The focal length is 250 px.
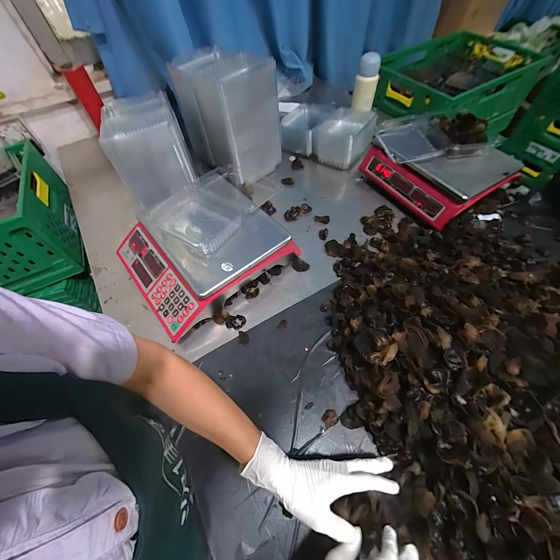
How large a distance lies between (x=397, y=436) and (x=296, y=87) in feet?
4.159

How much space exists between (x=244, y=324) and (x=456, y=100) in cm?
96.5

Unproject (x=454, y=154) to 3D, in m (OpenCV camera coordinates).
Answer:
(0.429, -0.308, 0.625)

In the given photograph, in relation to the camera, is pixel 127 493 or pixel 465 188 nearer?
pixel 127 493

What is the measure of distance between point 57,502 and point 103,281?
0.525 meters

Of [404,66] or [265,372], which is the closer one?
[265,372]

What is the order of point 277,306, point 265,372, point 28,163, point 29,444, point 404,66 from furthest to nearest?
point 404,66 > point 28,163 > point 277,306 > point 265,372 > point 29,444

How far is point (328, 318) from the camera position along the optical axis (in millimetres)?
532

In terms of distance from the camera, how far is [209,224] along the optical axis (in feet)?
1.809

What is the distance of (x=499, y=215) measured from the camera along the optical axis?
0.659 m

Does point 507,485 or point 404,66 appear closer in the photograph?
point 507,485

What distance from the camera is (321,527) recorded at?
0.963 ft

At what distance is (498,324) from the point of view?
0.415 meters

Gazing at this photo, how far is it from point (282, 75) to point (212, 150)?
2.061 ft

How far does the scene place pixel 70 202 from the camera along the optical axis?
0.827 meters

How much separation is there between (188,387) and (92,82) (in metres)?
1.055

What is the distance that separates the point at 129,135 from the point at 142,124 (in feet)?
0.141

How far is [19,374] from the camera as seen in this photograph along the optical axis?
0.178 metres

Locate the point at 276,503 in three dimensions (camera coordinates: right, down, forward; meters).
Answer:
(-0.005, 0.329, 0.375)

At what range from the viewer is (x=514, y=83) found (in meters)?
0.961

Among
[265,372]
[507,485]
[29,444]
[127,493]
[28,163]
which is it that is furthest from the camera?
[28,163]

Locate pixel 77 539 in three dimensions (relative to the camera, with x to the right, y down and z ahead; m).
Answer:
(-0.131, 0.167, 0.164)

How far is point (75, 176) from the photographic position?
0.865 metres
